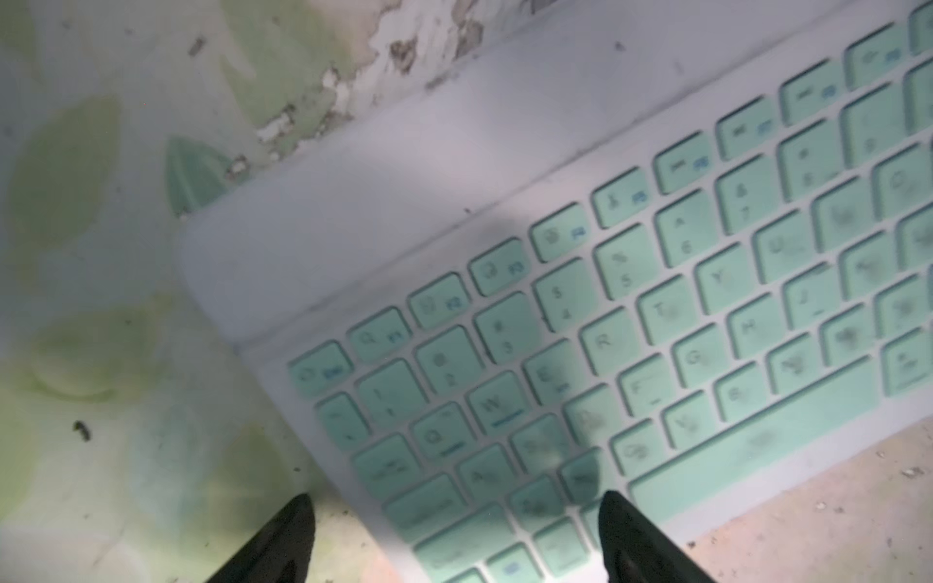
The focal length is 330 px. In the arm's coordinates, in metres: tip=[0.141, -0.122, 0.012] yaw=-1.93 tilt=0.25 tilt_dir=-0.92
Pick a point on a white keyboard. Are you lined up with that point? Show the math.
White keyboard: pixel (656, 326)
Where the gripper would land: (459, 484)
Gap right in the image: about 0.056 m
Gap up in the image: about 0.044 m
Image right, in the arm's axes = (cos(yaw), sin(yaw)) = (cos(-1.93), sin(-1.93)) = (-0.352, -0.936)
Image up, in the arm's axes = (-sin(yaw), cos(yaw)) = (0.936, -0.352)
Move = gap right * image right + gap up * image up = 0.056 * (-0.352, -0.936) + 0.044 * (0.936, -0.352) = (0.021, -0.068) m
New position = tip + move = (0.141, -0.122) + (0.021, -0.068) = (0.162, -0.190) m
Length of the move = sqrt(0.021^2 + (-0.068)^2) = 0.071 m
Lined up (within 0.02 m)? 0.071 >= 0.02, so no
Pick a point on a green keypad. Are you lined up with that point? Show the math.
Green keypad: pixel (565, 292)
Where the gripper would land: (459, 484)
Gap right in the image: about 0.029 m
Gap up in the image: about 0.053 m
Image right, in the arm's axes = (cos(yaw), sin(yaw)) = (cos(-1.93), sin(-1.93)) = (-0.352, -0.936)
Image up, in the arm's axes = (-sin(yaw), cos(yaw)) = (0.936, -0.352)
Move = gap right * image right + gap up * image up = 0.029 * (-0.352, -0.936) + 0.053 * (0.936, -0.352) = (0.039, -0.046) m
New position = tip + move = (0.141, -0.122) + (0.039, -0.046) = (0.180, -0.168) m
Length of the move = sqrt(0.039^2 + (-0.046)^2) = 0.060 m
Lined up (within 0.02 m)? 0.060 >= 0.02, so no
